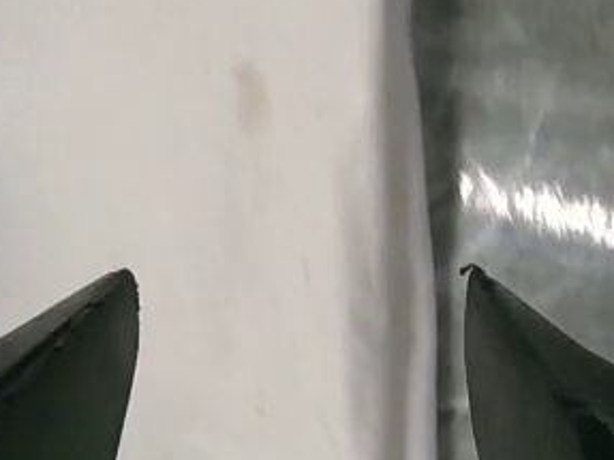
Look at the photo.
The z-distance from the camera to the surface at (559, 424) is 8.6 cm.
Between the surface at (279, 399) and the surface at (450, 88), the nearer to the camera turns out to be the surface at (450, 88).
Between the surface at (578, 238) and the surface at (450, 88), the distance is 4.7 cm.
